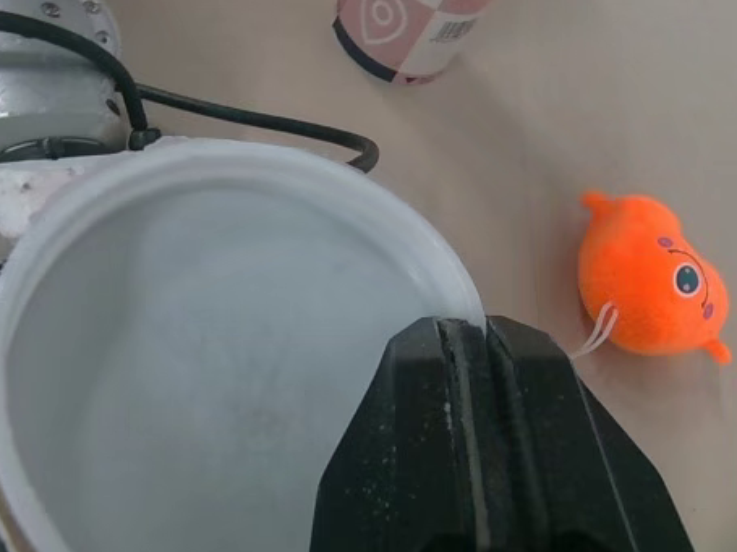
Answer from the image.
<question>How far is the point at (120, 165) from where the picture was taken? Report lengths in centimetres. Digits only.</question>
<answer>9.2</answer>
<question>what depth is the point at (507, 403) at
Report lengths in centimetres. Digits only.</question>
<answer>6.7</answer>
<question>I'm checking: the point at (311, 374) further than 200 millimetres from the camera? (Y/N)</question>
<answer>N.</answer>
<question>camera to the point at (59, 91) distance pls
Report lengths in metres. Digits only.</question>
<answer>0.197</answer>
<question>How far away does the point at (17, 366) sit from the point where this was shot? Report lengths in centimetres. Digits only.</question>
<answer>8.4</answer>
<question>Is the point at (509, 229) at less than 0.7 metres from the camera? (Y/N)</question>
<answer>Y.</answer>
